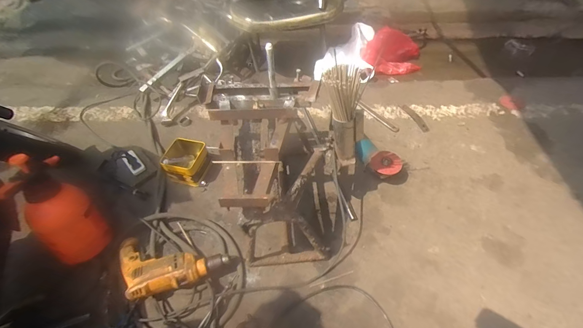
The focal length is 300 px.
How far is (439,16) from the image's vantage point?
1509 mm

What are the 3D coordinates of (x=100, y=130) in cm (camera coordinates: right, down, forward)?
(-73.8, -12.8, 114.4)

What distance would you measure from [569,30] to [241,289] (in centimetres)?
189.2

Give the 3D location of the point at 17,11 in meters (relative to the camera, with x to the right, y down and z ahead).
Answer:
(-1.444, -0.803, 1.563)

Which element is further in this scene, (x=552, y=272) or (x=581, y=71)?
(x=581, y=71)

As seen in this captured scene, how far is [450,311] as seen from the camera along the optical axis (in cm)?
70.0

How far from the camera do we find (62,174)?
93.3 cm

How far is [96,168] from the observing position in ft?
3.315

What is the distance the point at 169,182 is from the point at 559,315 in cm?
108.4

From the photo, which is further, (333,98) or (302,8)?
(302,8)

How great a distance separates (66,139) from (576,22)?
2.324m

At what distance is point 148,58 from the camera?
126.8 centimetres

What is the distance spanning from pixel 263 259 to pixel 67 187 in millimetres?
500

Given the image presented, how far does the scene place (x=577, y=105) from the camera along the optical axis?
1081 millimetres

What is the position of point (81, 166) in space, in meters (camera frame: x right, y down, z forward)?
(-0.697, 0.009, 0.982)

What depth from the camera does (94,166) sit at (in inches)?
39.76

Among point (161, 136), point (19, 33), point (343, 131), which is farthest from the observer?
point (19, 33)

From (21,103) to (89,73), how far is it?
1.008 feet

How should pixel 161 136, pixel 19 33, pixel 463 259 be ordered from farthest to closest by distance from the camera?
1. pixel 19 33
2. pixel 161 136
3. pixel 463 259

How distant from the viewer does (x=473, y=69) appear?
1313mm

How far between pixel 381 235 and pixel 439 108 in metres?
0.592

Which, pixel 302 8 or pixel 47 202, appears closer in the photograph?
pixel 47 202

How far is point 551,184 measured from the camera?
2.957 ft
